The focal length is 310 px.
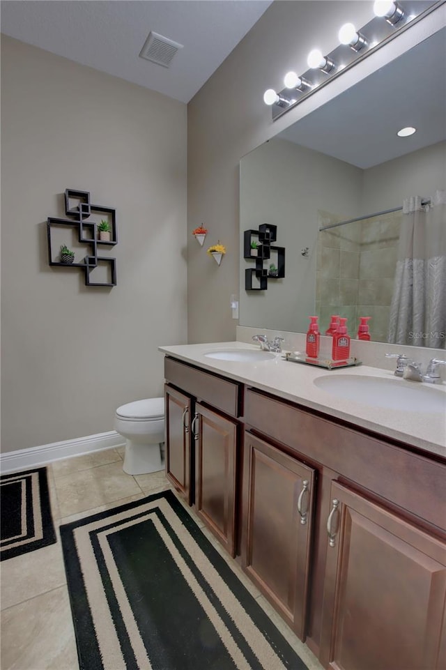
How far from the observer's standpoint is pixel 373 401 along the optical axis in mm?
1141

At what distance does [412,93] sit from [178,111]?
2.00m

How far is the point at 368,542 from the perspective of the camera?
29.6 inches

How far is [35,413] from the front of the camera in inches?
86.0

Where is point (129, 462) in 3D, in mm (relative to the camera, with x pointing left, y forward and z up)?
(623, 2100, -853)

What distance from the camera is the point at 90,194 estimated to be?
2232 millimetres

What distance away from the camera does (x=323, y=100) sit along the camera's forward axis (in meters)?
1.49

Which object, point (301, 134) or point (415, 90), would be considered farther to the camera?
point (301, 134)

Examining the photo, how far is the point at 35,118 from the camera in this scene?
2.04 metres

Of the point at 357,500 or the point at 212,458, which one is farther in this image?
the point at 212,458

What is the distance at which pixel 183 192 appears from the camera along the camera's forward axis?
8.72 ft

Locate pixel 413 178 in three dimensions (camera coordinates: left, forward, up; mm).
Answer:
(-711, 1171, 585)

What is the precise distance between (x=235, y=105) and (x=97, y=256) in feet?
4.55

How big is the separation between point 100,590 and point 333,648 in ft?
2.91

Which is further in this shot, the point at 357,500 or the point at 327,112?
the point at 327,112

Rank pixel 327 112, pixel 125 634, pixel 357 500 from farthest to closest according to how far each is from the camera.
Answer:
pixel 327 112, pixel 125 634, pixel 357 500

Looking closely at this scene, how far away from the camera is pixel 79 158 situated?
7.20ft

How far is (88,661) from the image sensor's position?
996mm

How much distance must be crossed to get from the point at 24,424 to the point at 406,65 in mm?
2779

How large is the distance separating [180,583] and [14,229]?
2190 mm

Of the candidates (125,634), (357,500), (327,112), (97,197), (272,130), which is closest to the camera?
(357,500)

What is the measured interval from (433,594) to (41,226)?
8.32 ft

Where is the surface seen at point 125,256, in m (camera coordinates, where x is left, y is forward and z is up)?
(0.76, 2.43, 0.61)
